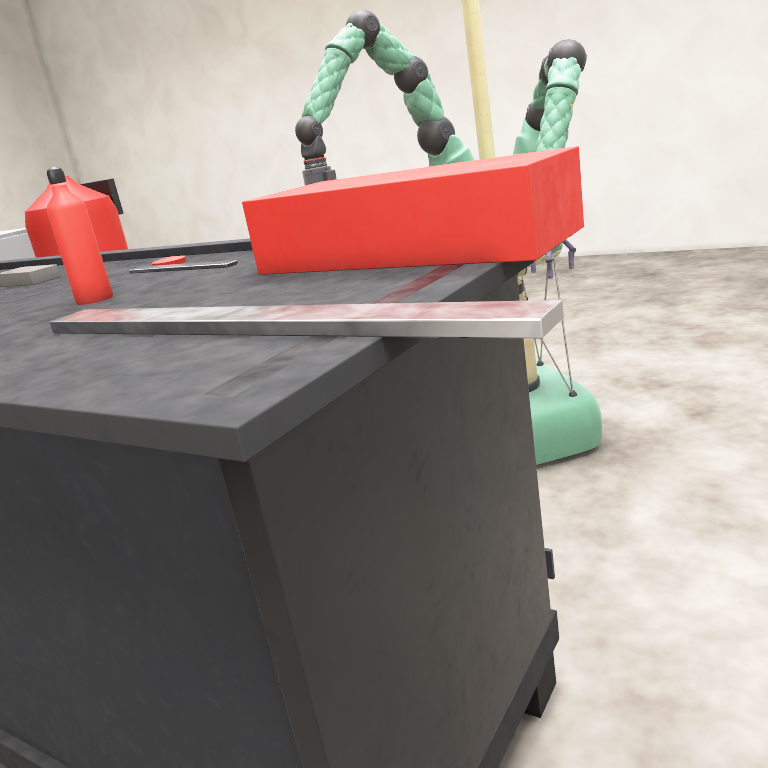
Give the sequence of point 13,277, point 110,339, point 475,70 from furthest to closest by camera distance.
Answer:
point 475,70 > point 13,277 > point 110,339

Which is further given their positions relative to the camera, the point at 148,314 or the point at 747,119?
the point at 747,119

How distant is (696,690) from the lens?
1.372 meters

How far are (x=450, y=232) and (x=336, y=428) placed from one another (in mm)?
369

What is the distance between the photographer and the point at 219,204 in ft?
22.795

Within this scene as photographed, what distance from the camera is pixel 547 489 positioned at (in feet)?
7.142

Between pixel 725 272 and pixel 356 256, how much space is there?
3.812 metres

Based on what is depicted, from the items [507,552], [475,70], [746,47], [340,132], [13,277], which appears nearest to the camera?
[507,552]

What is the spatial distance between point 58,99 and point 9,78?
51.7 centimetres

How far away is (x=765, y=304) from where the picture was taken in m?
3.502

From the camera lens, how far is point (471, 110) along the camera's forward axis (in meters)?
5.290

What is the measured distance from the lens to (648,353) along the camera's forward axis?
313.3 cm

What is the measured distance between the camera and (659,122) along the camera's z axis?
15.317ft

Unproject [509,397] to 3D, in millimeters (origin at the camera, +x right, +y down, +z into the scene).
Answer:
(200, 21, 1103)

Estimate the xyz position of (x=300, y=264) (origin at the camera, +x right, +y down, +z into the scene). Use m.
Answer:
(-0.132, -0.189, 1.096)

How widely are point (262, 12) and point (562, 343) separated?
4.285 metres

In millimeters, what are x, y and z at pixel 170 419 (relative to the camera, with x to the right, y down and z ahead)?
(-172, 29, 559)

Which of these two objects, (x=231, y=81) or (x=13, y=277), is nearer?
(x=13, y=277)

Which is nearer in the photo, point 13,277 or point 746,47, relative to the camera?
point 13,277

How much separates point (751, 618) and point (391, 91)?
16.426ft

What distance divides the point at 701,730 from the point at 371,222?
1.104 meters

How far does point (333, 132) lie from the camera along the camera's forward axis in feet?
19.603

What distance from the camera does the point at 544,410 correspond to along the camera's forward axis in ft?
7.480
